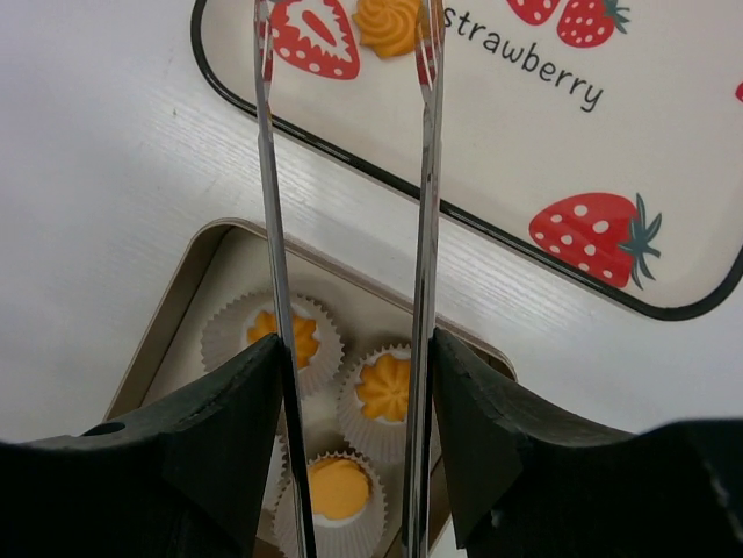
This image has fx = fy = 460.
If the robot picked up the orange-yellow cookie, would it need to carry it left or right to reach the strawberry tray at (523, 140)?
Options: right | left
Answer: right
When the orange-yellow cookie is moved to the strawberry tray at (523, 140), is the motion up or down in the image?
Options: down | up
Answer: up
